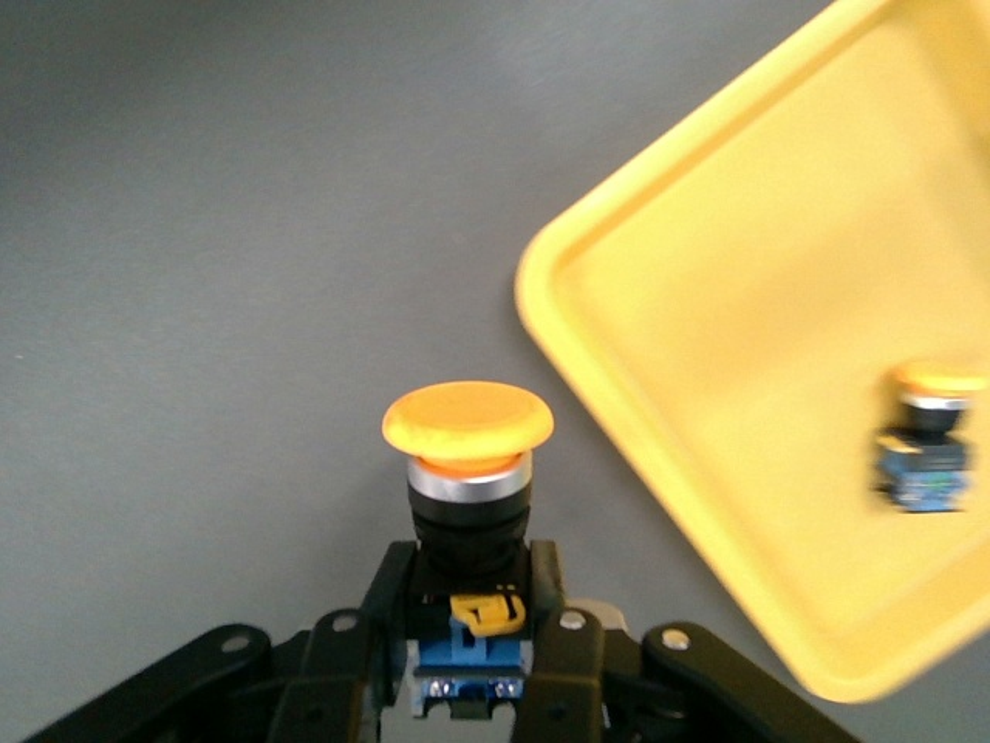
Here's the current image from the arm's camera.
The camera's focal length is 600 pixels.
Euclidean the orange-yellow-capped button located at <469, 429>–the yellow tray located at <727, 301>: 23.4 centimeters
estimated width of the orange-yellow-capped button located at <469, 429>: 3.8 centimeters
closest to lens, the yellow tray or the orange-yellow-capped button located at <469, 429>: the orange-yellow-capped button
